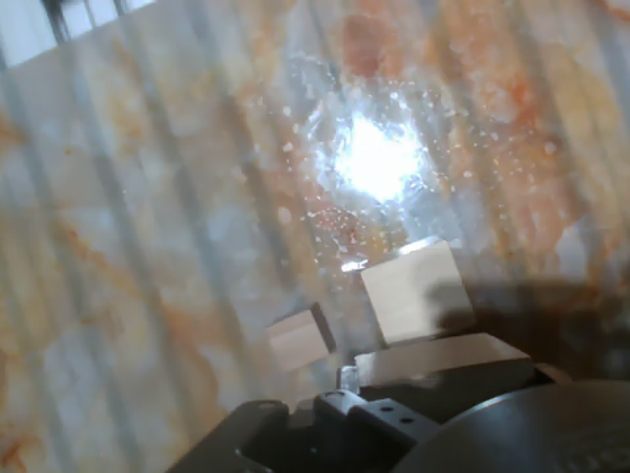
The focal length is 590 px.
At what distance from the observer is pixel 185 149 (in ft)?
1.26

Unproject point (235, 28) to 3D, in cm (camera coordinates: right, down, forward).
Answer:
(-5.0, -13.1, 37.7)

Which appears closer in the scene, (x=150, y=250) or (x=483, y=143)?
(x=483, y=143)

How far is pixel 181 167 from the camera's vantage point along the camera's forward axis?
0.39 metres

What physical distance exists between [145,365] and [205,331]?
4.6 cm

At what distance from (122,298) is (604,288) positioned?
0.990ft

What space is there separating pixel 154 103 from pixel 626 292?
1.032 ft

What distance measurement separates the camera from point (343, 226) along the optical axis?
1.217ft

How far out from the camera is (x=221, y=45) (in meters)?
0.38

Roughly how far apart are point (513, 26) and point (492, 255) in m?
0.14

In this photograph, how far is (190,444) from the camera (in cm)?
39.1

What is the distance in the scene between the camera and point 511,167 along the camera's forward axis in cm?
35.4

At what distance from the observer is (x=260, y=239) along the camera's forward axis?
37.9 centimetres

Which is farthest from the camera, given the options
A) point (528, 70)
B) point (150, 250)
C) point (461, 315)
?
point (150, 250)

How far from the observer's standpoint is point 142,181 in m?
0.39

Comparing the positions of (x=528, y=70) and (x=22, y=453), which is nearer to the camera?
(x=528, y=70)

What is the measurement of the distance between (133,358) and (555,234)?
279mm

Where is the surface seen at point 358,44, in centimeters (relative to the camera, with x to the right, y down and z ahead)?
(2.7, -11.8, 36.6)

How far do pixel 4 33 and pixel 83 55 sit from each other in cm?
5.7

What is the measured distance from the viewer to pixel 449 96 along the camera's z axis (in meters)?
0.36

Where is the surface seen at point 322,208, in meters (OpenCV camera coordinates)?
(0.005, -0.018, 0.372)

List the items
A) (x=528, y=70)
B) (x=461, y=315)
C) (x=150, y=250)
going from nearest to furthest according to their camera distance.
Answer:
(x=461, y=315)
(x=528, y=70)
(x=150, y=250)

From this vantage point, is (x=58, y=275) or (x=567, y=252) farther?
(x=58, y=275)
